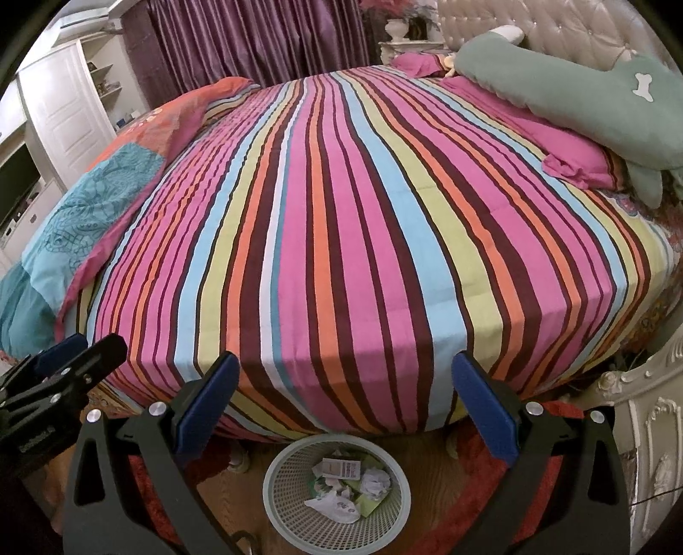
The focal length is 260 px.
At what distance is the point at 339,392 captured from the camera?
0.236m

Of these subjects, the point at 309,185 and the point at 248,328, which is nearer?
the point at 248,328

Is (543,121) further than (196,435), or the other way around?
(543,121)

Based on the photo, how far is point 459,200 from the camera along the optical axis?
0.945ft

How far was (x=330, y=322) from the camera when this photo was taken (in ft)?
0.748

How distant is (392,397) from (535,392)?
0.947 feet

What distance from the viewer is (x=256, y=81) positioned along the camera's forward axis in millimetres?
2034

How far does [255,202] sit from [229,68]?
9.169 ft

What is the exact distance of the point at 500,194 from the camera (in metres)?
0.285

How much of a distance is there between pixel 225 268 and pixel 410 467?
589 mm

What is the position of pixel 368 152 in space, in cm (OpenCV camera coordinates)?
(3.6, -20.6, 39.1)

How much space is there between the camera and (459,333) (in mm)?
205

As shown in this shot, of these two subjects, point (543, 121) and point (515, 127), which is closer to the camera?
point (543, 121)

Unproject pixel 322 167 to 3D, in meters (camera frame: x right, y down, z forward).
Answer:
(-0.038, -0.174, 0.384)

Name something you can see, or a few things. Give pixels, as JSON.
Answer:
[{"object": "round mesh plastic basket", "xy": [278, 503]}]

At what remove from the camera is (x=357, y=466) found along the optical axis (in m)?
0.426

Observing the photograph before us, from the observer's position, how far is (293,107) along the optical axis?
26.88 inches

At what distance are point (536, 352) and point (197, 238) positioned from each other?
46.0cm
